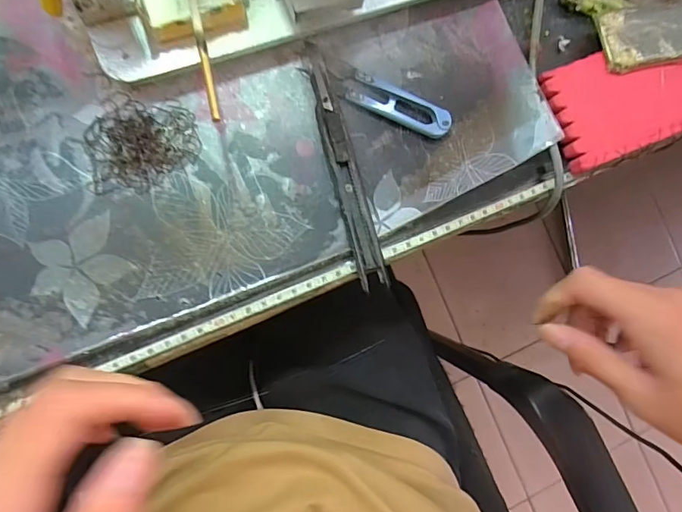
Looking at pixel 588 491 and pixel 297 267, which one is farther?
pixel 588 491

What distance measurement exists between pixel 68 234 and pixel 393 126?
209mm

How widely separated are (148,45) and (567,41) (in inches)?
10.92

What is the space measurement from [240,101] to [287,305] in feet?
0.431

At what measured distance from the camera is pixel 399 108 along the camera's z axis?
0.300 meters

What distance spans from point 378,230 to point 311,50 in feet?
0.399

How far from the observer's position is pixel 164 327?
26.6cm

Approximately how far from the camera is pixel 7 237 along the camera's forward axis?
25.7cm

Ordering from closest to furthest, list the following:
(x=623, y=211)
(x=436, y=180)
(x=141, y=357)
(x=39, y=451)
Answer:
1. (x=39, y=451)
2. (x=141, y=357)
3. (x=436, y=180)
4. (x=623, y=211)

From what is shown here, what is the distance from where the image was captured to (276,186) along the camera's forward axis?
11.15 inches

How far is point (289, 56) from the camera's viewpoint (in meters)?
0.290

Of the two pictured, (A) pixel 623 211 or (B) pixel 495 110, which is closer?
(B) pixel 495 110

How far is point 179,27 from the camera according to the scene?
248 mm

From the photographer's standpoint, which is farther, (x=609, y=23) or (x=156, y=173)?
(x=609, y=23)

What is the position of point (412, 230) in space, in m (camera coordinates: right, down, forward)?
(0.047, -0.017, 0.296)

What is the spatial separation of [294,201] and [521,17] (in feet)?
0.682

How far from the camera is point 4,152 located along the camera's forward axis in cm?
26.2

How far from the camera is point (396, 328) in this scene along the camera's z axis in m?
0.407

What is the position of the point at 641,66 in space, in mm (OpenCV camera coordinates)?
(210, -132, 312)

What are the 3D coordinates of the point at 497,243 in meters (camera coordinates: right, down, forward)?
(0.348, -0.029, 0.994)

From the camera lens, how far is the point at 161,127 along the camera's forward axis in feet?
0.898

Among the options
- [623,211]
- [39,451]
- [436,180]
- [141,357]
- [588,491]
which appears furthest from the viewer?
[623,211]

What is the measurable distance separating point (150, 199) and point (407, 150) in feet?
0.540
